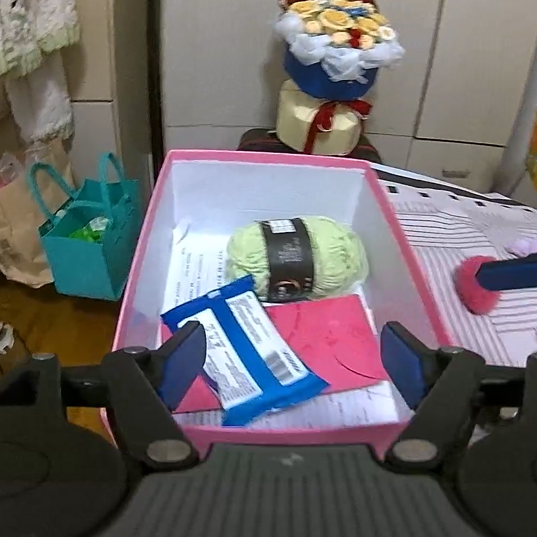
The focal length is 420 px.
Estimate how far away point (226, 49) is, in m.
0.964
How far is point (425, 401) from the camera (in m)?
0.076
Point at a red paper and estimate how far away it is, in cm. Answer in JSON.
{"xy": [330, 346], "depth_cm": 33.3}
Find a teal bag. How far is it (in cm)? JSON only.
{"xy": [90, 244], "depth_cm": 87.5}
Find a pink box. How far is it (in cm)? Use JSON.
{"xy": [401, 244], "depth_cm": 33.2}
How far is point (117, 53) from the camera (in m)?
1.054
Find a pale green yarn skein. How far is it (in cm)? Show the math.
Pixel: (330, 255)
Endpoints: (224, 266), (365, 253)
Size in pixels = sqrt((365 - 224)**2 + (266 - 253)**2) = 142 px
Actual size ~ 13.0 cm
Depth = focal length * actual size / size in pixels = 420 * 13.0 / 142 = 38.5 cm
